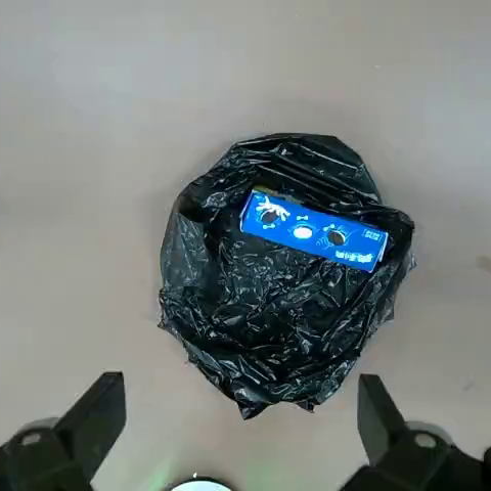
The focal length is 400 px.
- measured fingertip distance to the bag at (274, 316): 42.4 cm
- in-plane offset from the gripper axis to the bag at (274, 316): right by 1.6 cm, down by 9.7 cm
